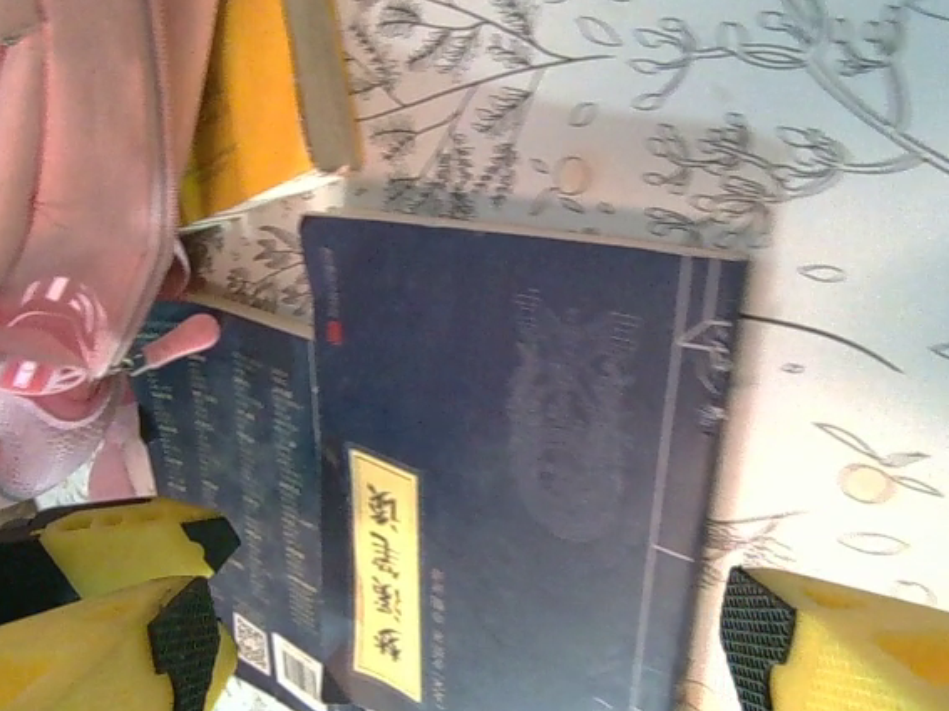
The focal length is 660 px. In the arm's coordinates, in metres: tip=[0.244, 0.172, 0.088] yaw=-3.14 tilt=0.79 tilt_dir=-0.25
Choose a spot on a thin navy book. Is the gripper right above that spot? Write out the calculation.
Thin navy book: at (524, 380)
Going straight down, the gripper lands at: (688, 455)
Gap right in the picture ≈ -0.043 m
Gap up in the picture ≈ 0.009 m
Picture right, in the arm's axes = (cos(yaw), sin(yaw)) = (cos(-3.14), sin(-3.14)) = (-1.000, -0.002)
Picture up, in the arm's axes = (-sin(yaw), cos(yaw)) = (0.002, -1.000)
Move = gap right × picture right + gap up × picture up = -0.043 × (-1.000, -0.002) + 0.009 × (0.002, -1.000) = (0.043, -0.009) m
Target = tip + move = (0.244, 0.172) + (0.043, -0.009) = (0.287, 0.163) m
Length of the move = √(0.043² + (-0.009)²) = 0.044 m
Lined up (within 0.02 m)? 0.044 ≥ 0.02, so no
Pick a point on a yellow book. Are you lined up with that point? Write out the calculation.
Yellow book: at (275, 136)
Going straight down, the gripper lands at: (688, 455)
Gap right in the picture ≈ -0.128 m
Gap up in the picture ≈ 0.072 m
Picture right, in the arm's axes = (cos(yaw), sin(yaw)) = (cos(-3.14), sin(-3.14)) = (-1.000, -0.002)
Picture up, in the arm's axes = (-sin(yaw), cos(yaw)) = (0.002, -1.000)
Move = gap right × picture right + gap up × picture up = -0.128 × (-1.000, -0.002) + 0.072 × (0.002, -1.000) = (0.128, -0.072) m
Target = tip + move = (0.244, 0.172) + (0.128, -0.072) = (0.372, 0.100) m
Length of the move = √(0.128² + (-0.072)²) = 0.147 m
Lined up (within 0.02 m)? 0.147 ≥ 0.02, so no
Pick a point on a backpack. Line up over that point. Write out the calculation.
Backpack: at (62, 62)
Going straight down, the gripper lands at: (688, 455)
Gap right in the picture ≈ -0.142 m
Gap up in the picture ≈ 0.090 m
Picture right, in the arm's axes = (cos(yaw), sin(yaw)) = (cos(-3.14), sin(-3.14)) = (-1.000, -0.002)
Picture up, in the arm's axes = (-sin(yaw), cos(yaw)) = (0.002, -1.000)
Move = gap right × picture right + gap up × picture up = -0.142 × (-1.000, -0.002) + 0.090 × (0.002, -1.000) = (0.142, -0.090) m
Target = tip + move = (0.244, 0.172) + (0.142, -0.090) = (0.386, 0.082) m
Length of the move = √(0.142² + (-0.090)²) = 0.168 m
Already lined up (within 0.02 m)? 0.168 ≥ 0.02, so no
